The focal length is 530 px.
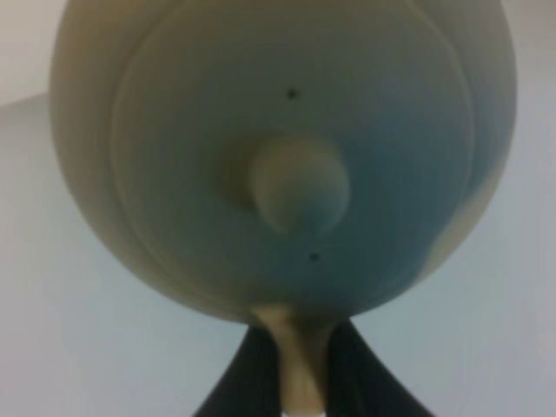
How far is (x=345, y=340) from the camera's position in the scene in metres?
0.103

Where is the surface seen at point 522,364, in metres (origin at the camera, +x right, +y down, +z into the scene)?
(0.120, 0.077, 0.264)

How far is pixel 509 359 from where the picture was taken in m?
0.264

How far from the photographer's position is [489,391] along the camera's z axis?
0.266 m

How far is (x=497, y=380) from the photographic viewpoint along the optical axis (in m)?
0.266

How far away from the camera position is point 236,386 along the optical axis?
0.291ft

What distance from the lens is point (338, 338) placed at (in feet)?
0.341

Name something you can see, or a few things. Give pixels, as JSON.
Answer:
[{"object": "brown teapot", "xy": [287, 156]}]

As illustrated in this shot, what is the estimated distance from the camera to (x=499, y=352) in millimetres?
264

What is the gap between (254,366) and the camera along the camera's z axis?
0.309 ft
